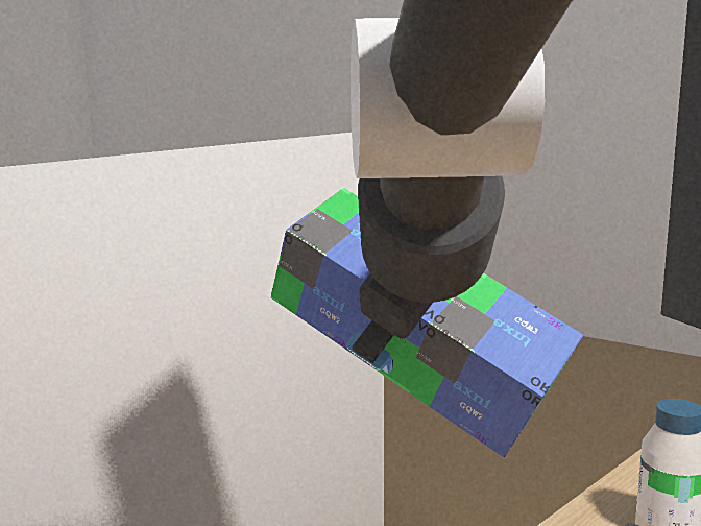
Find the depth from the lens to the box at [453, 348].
Approx. 0.502 m.
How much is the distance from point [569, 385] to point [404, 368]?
Approx. 2.182 m.
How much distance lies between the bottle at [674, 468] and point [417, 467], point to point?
Approx. 1.595 m.
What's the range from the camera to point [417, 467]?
Approx. 2.087 m.
